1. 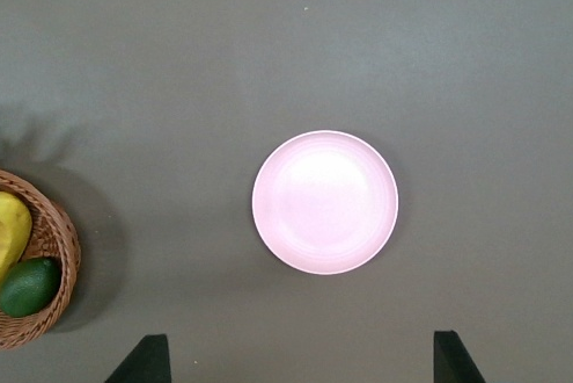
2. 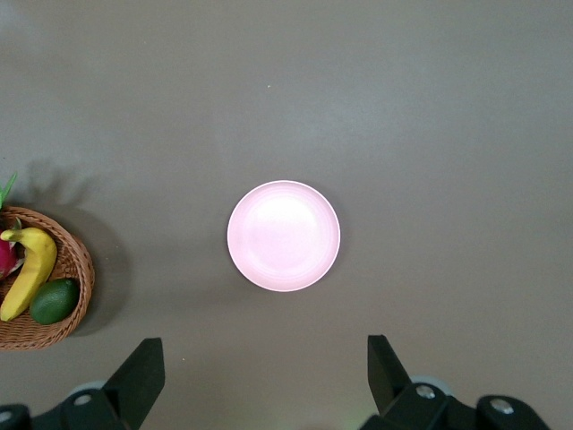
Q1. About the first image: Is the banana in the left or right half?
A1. left

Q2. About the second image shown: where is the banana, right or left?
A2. left

